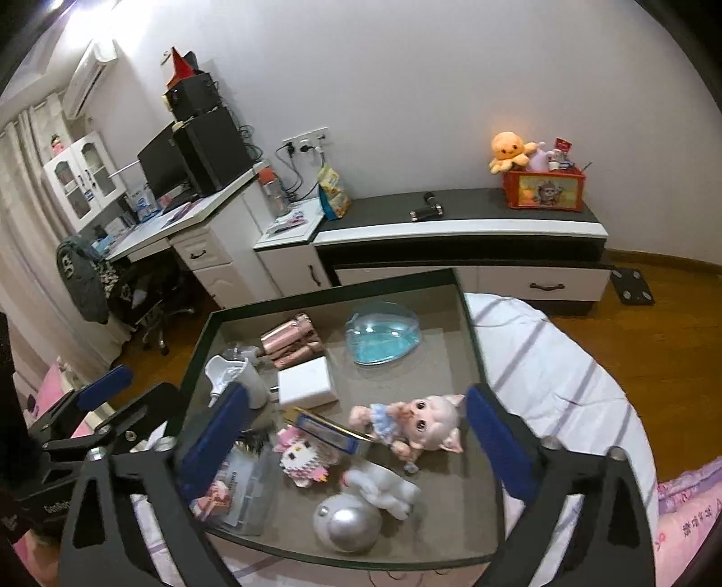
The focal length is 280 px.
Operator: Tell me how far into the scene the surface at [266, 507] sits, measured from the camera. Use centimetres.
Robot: roughly 18.1cm
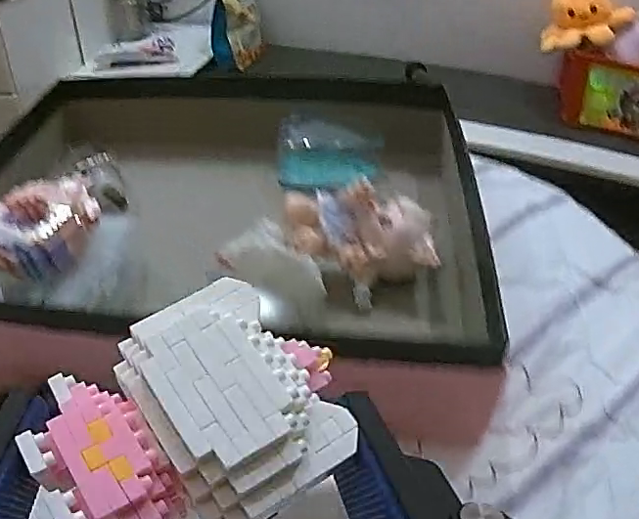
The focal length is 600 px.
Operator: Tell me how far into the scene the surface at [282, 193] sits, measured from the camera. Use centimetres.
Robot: roughly 38.1cm
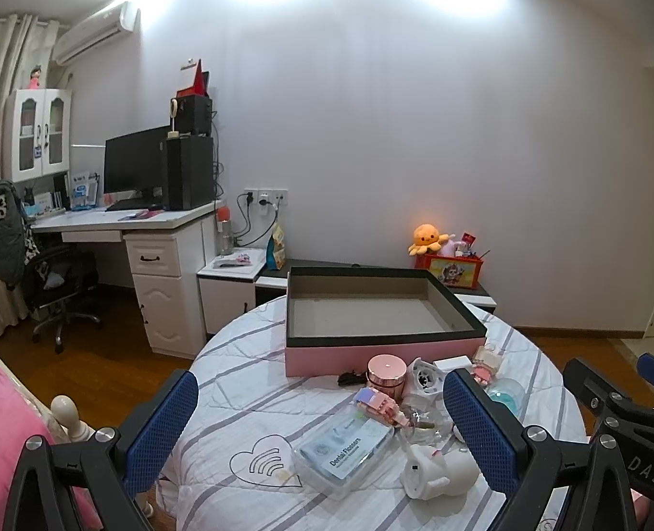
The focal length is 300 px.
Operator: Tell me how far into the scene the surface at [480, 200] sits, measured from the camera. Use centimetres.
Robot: roughly 148.5cm
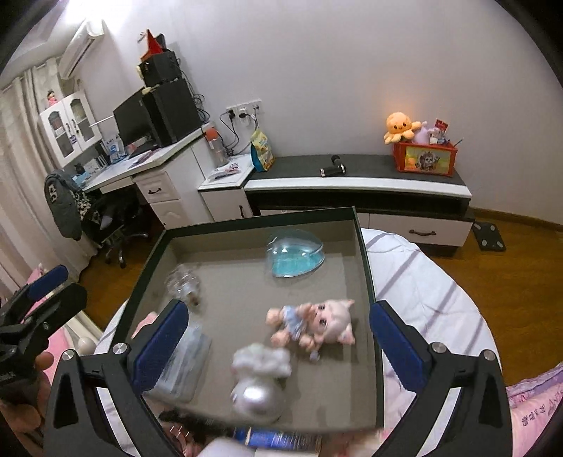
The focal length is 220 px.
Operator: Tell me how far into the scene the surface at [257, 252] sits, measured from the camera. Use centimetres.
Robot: roughly 30.2cm
